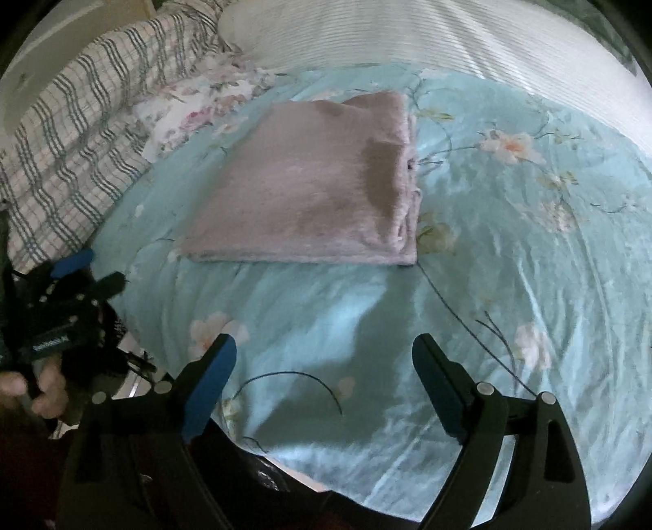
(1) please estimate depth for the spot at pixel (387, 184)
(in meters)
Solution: approx. 0.193 meters
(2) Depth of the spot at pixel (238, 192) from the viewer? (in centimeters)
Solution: approx. 24.6 centimeters
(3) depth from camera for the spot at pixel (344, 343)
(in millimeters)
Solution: approx. 169 millimeters
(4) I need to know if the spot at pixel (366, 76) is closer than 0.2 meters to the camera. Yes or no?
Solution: no
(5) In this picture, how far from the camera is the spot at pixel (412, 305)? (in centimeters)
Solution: approx. 16.8 centimeters
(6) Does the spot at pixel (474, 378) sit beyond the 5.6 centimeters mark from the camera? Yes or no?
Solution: yes
